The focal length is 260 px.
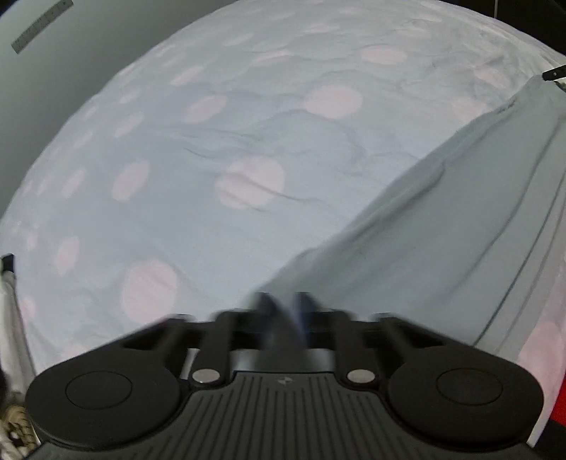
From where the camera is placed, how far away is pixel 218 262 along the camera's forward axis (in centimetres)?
21.6

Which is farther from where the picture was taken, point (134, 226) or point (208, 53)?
point (208, 53)

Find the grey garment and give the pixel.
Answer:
[442,226]

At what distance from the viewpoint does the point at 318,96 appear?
0.288 metres

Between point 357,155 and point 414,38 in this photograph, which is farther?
point 414,38

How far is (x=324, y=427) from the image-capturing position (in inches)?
1.69

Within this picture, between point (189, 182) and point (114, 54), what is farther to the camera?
point (114, 54)

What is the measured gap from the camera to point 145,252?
0.785 ft

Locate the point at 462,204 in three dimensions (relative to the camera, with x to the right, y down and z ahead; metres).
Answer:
(0.151, -0.025, 0.185)

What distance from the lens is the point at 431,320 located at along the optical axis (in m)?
0.154

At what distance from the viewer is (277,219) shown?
22.2 cm

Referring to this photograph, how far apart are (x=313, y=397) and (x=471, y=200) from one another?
21.4 cm

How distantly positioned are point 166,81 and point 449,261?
0.571m

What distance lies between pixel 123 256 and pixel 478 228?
341mm

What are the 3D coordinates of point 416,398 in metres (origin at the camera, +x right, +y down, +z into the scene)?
(0.031, 0.038, 0.047)

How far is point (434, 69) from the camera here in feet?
0.897

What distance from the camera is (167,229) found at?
9.67 inches

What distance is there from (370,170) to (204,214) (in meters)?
0.160

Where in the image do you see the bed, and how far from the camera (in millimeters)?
[248,142], 276 millimeters
